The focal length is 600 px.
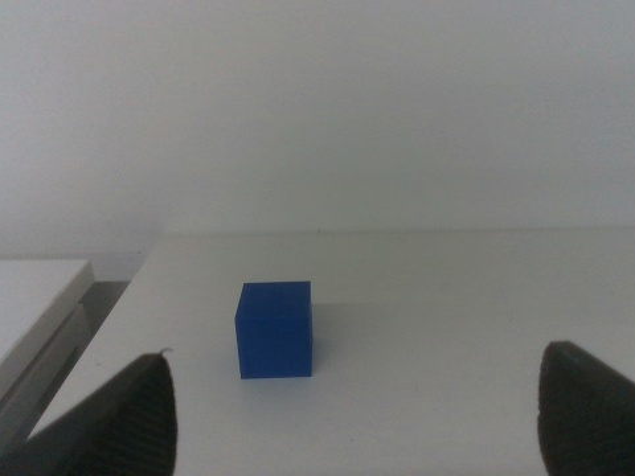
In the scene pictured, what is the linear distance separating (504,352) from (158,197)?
1.266ft

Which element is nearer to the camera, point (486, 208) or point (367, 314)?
point (367, 314)

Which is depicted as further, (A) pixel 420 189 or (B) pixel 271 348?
(A) pixel 420 189

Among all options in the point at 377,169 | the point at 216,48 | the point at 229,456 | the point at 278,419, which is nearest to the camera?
the point at 229,456

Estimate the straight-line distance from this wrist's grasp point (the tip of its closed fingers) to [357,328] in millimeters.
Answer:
365

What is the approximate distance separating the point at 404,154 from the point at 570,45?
183mm

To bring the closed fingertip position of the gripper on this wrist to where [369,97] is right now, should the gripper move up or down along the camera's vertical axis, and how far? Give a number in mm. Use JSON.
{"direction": "up", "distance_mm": 169}

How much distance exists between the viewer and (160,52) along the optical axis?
0.575m

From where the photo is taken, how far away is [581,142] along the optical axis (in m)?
0.594

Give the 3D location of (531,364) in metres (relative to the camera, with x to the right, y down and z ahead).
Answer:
(0.155, 0.092, 0.431)

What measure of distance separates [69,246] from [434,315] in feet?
1.348

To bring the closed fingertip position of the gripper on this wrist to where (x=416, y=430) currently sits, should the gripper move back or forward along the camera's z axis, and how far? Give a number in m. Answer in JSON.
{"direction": "forward", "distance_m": 0.258}

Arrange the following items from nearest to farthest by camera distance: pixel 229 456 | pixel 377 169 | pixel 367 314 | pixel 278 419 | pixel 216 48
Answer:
pixel 229 456 < pixel 278 419 < pixel 367 314 < pixel 216 48 < pixel 377 169

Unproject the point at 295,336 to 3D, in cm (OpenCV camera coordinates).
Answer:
(-1.5, 6.7, 40.9)

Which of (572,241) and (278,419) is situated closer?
(278,419)

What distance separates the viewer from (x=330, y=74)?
0.576 meters

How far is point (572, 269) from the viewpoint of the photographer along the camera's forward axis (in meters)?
0.554

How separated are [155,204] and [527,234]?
1.290 ft

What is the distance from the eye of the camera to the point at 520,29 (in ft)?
1.810

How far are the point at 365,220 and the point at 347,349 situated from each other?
0.698ft

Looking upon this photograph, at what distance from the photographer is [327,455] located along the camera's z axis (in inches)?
14.27

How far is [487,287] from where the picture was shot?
531mm

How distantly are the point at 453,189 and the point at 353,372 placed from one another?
0.266 m

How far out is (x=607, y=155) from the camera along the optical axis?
599 mm

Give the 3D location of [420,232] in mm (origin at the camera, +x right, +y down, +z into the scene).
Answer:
(110, -6, 640)

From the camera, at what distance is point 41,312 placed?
517mm

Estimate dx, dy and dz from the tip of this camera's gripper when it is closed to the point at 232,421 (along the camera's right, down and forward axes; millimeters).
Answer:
(-63, 88, 273)
